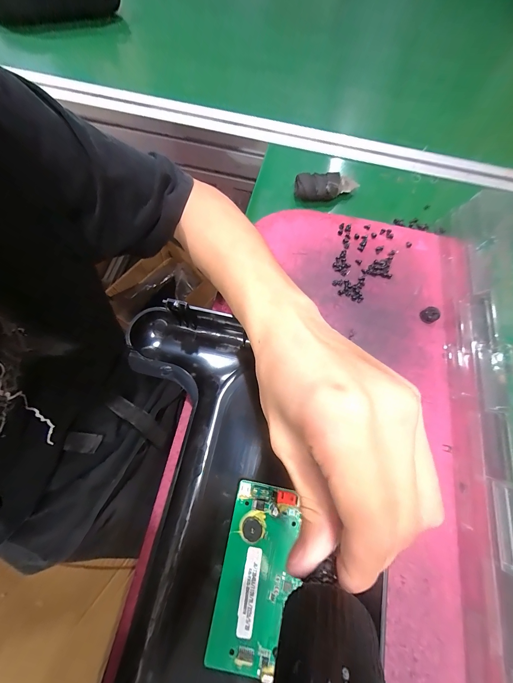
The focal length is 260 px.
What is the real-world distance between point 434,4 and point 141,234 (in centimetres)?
35.1

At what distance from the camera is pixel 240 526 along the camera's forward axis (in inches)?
7.34

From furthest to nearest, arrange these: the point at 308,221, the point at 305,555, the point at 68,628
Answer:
the point at 68,628
the point at 308,221
the point at 305,555

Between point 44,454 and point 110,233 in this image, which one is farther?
point 44,454

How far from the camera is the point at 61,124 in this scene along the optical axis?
19.4 centimetres

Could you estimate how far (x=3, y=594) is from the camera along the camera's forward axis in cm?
40.0

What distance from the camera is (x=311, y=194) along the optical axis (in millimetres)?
300

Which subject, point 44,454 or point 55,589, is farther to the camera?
point 55,589

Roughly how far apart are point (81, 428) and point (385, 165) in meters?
0.52

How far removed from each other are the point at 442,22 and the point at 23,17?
0.61m

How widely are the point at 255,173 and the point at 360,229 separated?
0.643ft

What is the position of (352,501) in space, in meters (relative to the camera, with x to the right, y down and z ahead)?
(0.033, 0.055, 0.089)

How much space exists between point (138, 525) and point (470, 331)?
18.27 inches

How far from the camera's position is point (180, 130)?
357mm

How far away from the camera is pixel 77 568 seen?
482mm

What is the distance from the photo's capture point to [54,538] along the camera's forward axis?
0.33 metres

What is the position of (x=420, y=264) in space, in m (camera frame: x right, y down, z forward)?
(0.172, -0.081, 0.274)

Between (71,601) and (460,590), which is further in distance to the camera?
(71,601)

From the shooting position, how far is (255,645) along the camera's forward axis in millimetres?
168

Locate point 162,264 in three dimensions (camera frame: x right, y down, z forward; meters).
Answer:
(-0.363, -0.299, 1.005)

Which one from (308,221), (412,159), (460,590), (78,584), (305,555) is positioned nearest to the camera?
(305,555)

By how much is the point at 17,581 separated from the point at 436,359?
69.0 centimetres

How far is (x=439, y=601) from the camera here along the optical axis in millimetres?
186
